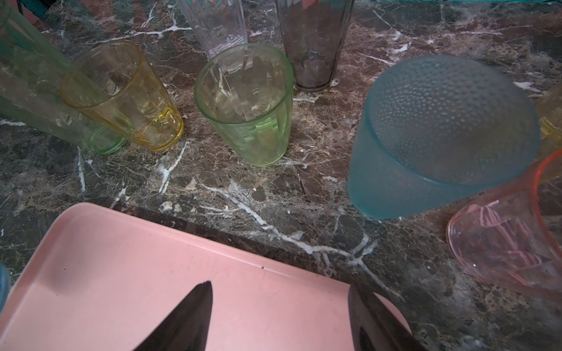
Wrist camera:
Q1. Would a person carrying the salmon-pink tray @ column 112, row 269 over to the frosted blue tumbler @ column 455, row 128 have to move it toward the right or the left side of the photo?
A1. right

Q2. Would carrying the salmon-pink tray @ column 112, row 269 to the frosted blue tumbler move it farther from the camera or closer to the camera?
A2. closer

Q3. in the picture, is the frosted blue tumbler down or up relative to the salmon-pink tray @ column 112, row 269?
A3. up

